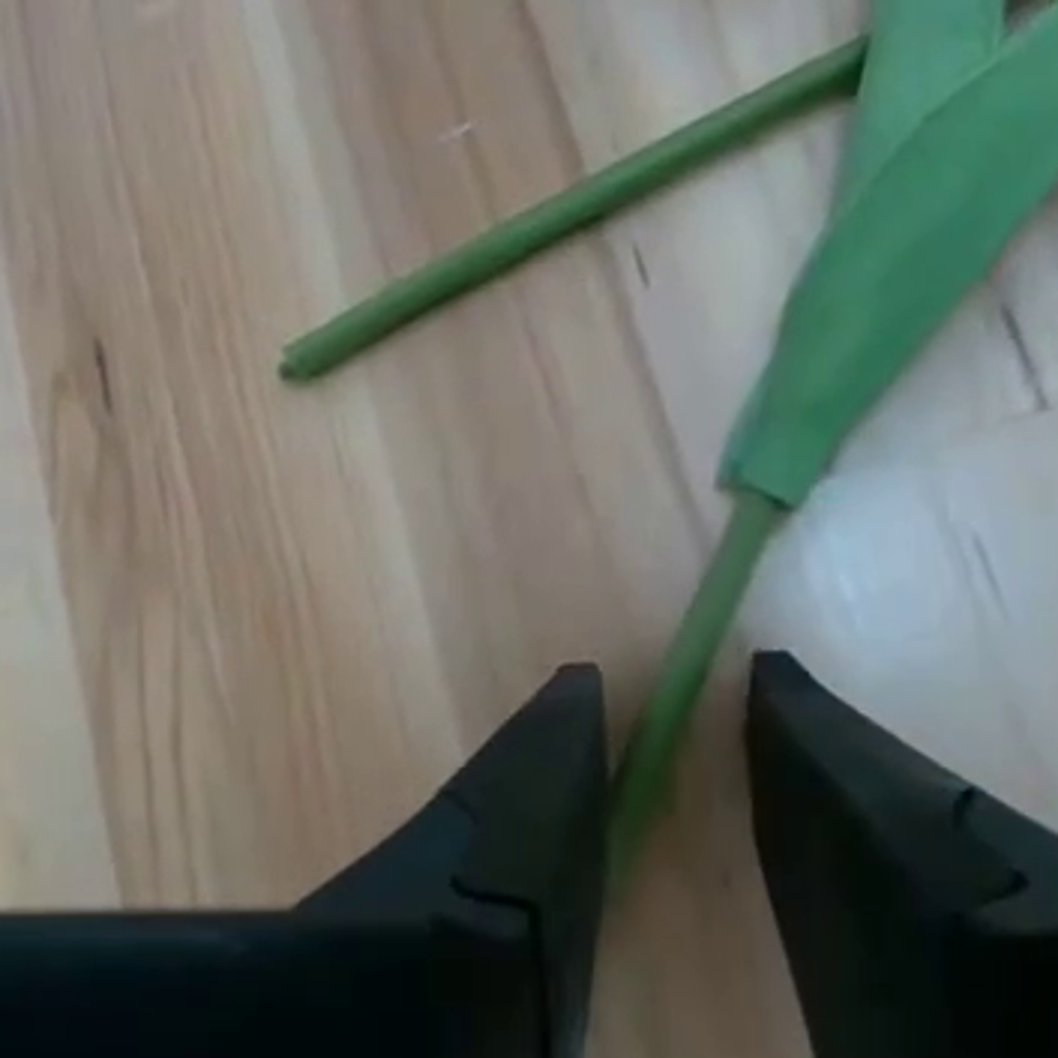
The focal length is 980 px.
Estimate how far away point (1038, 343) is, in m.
0.099
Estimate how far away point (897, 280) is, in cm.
9.4
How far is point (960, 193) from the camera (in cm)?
9.3
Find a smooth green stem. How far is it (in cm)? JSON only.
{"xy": [825, 79], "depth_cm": 10.3}
